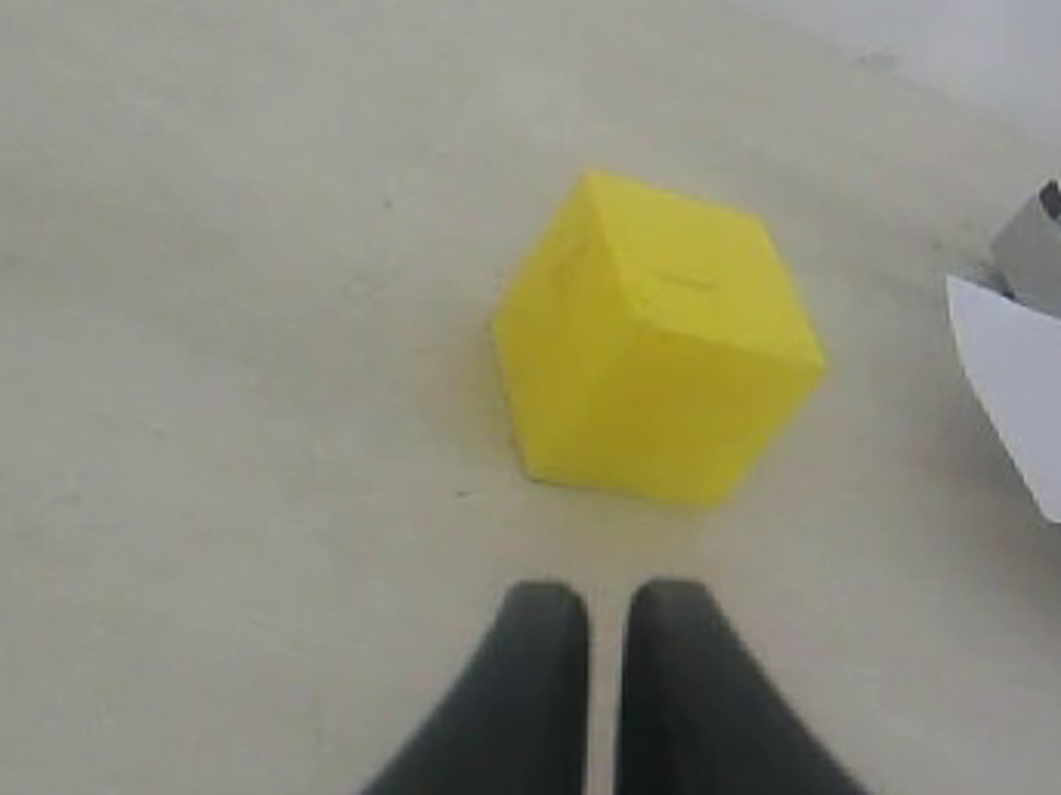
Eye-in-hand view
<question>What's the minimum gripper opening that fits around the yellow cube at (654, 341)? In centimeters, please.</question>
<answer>9 cm</answer>
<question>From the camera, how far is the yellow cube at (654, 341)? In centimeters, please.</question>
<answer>37 cm</answer>
